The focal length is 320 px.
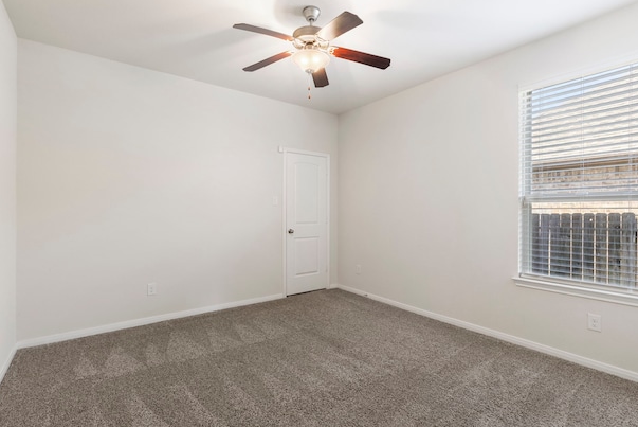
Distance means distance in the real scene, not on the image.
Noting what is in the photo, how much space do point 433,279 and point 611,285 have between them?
1485mm

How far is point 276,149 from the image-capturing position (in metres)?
4.26

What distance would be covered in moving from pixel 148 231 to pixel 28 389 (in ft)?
5.15

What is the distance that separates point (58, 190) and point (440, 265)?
3813 mm

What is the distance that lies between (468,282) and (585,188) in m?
1.29

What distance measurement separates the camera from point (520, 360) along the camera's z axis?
8.43 ft

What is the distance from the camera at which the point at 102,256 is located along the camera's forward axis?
120 inches

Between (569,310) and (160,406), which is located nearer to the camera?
(160,406)

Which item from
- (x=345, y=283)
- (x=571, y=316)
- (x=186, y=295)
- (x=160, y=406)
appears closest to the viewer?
(x=160, y=406)

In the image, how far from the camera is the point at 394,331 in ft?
10.5

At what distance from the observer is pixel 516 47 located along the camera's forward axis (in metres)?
2.86

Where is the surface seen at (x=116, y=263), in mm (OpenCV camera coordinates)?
(-1996, 490, 3121)

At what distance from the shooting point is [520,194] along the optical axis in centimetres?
288

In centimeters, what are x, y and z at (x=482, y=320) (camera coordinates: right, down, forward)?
(159, 104, 315)

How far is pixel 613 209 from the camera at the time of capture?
242 cm

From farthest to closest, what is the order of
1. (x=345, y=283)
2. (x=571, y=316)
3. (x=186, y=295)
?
(x=345, y=283) → (x=186, y=295) → (x=571, y=316)

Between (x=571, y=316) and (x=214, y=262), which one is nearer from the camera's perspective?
(x=571, y=316)

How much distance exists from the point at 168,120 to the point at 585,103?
381 centimetres

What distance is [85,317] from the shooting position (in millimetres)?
2961

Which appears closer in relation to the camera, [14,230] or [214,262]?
[14,230]

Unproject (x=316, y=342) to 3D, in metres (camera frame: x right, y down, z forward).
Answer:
(-0.02, 1.17, 2.90)

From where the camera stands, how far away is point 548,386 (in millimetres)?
2210

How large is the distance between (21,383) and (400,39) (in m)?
3.84
